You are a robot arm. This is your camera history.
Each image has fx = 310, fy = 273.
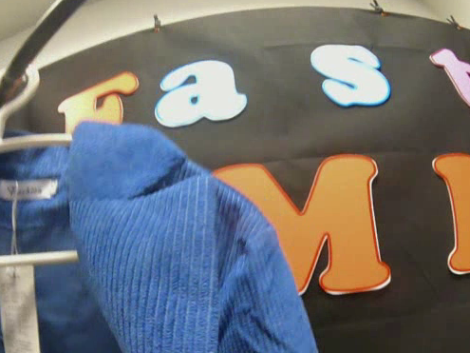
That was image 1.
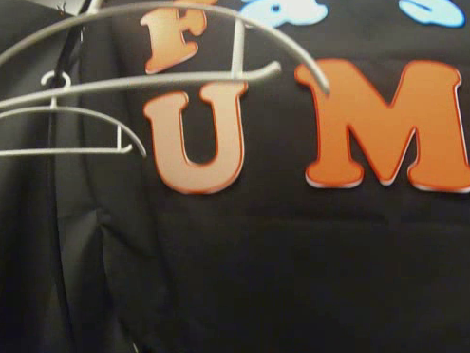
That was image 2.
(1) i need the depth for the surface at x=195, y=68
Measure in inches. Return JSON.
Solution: {"estimate_in": 27.5}
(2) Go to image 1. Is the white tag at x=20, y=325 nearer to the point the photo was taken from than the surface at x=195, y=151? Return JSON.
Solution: {"estimate": true}
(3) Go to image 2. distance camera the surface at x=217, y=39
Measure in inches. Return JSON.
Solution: {"estimate_in": 26.7}
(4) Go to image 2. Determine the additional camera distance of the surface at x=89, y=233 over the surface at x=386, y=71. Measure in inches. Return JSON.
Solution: {"estimate_in": 10.0}
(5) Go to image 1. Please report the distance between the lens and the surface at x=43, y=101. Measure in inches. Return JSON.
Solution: {"estimate_in": 33.1}
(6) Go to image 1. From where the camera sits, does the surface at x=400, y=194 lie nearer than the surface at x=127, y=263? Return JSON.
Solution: {"estimate": false}
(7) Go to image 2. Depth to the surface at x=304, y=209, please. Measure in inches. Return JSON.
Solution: {"estimate_in": 23.5}
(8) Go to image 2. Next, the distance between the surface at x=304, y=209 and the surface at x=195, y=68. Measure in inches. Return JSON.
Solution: {"estimate_in": 17.5}
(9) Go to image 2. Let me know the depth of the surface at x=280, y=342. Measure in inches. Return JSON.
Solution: {"estimate_in": 23.4}
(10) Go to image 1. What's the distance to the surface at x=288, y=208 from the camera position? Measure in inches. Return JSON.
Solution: {"estimate_in": 23.2}
